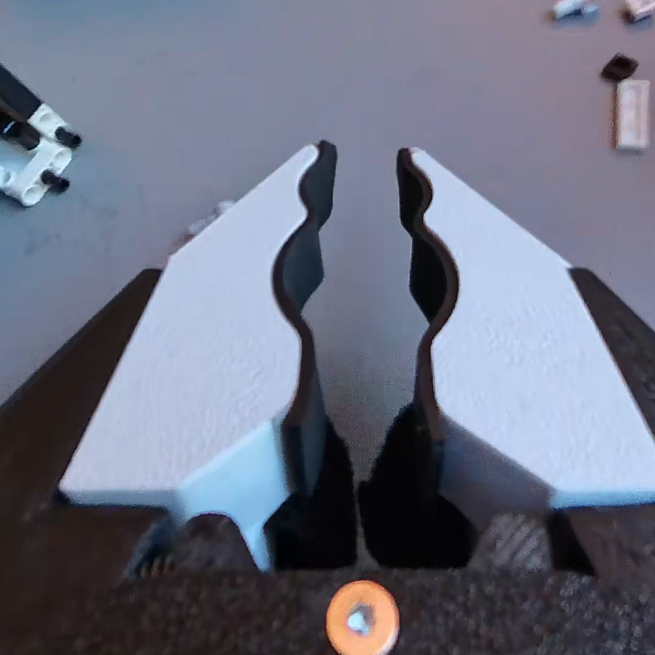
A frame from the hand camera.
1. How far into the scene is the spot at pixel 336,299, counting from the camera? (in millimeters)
178 mm.
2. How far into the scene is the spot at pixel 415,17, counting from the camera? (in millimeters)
197 mm.
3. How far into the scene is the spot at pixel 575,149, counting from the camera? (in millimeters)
170 mm.
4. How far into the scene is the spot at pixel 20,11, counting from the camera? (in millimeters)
247 mm.
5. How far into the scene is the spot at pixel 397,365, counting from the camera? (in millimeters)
168 mm.
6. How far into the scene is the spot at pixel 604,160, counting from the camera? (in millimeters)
167 mm.
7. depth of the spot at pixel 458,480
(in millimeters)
75 mm.
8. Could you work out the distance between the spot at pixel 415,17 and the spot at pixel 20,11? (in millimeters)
174 mm.
